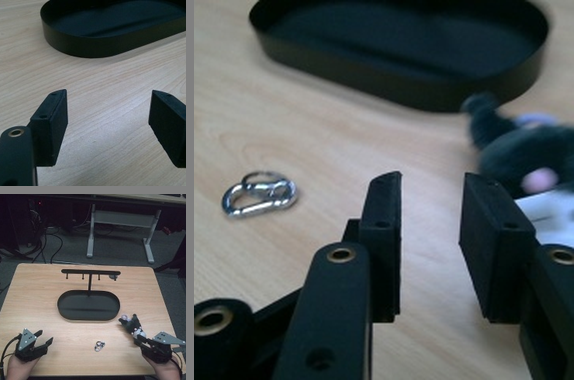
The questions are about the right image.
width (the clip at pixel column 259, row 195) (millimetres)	47
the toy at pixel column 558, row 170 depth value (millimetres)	152
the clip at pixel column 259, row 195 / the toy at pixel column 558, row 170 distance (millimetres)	175
